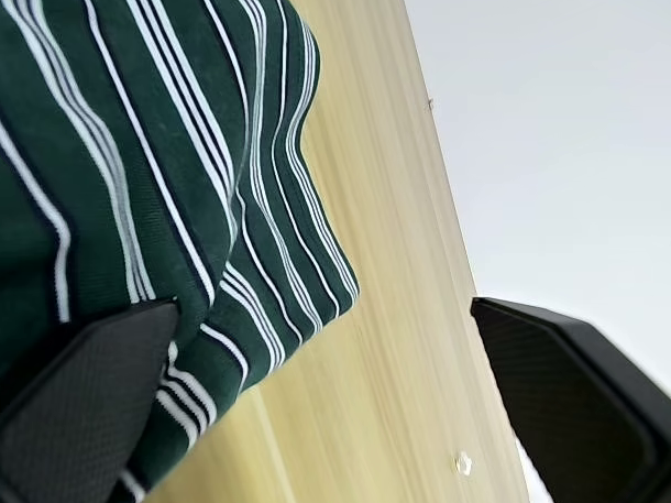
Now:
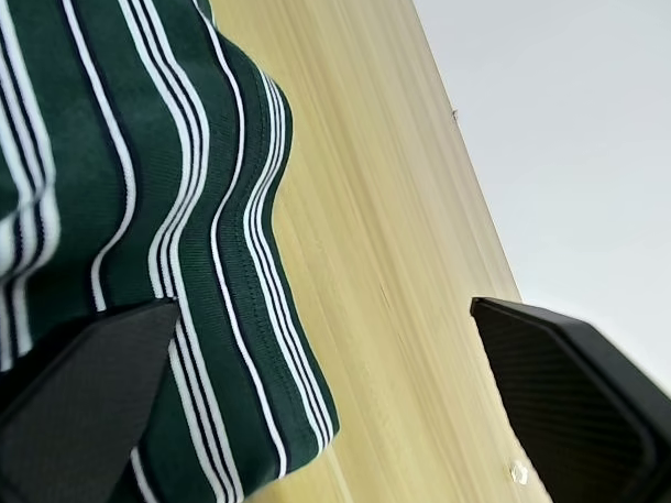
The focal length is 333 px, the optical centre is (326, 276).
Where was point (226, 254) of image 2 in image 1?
moved
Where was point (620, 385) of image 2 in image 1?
on the gripper
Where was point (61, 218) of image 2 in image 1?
moved
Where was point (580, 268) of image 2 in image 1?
[566, 252]
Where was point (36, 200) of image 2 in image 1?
moved
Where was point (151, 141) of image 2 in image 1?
moved
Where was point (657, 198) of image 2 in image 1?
[651, 188]
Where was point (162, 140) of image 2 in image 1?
moved
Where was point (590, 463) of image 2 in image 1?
on the gripper
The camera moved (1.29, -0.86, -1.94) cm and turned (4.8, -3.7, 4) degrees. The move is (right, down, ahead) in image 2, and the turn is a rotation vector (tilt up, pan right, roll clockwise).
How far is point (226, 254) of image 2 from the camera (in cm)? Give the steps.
Same point in image 1: it moved, so can't triangulate
Depth by eye ≈ 12.1 cm
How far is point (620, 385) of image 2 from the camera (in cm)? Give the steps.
Same point in image 1: it moves with the camera, so can't triangulate
Depth by eye ≈ 5.3 cm
